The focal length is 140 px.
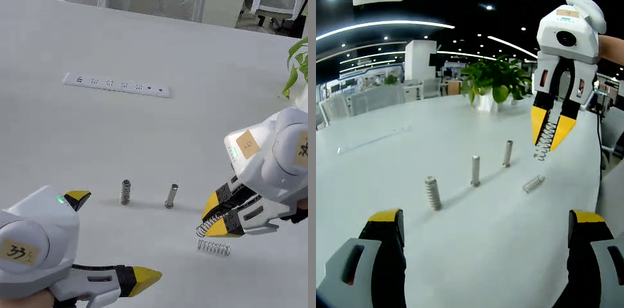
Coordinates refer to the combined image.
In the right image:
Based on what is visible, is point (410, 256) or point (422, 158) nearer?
point (410, 256)

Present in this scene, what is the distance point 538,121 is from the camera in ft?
0.514

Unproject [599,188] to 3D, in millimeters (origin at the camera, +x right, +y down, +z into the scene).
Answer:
(281, 81, 217)

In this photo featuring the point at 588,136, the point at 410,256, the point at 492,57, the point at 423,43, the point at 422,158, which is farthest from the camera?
the point at 492,57

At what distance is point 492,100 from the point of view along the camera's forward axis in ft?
2.170

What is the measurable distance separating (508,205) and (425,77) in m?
5.196

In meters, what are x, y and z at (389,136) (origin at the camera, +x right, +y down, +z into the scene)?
(-0.276, -0.058, 0.436)

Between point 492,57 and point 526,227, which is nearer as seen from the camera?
point 526,227

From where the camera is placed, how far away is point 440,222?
0.184 meters

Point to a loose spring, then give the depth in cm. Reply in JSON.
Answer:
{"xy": [533, 183], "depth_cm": 24.1}

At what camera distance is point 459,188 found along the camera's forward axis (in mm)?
247

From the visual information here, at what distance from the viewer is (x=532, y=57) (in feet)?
15.579

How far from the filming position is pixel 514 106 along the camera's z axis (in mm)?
859

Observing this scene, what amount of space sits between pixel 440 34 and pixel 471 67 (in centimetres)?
492.2

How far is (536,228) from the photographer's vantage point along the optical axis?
169 mm

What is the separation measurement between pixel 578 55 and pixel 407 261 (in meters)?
0.314

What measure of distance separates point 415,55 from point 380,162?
5.070 m

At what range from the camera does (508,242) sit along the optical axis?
15.5cm
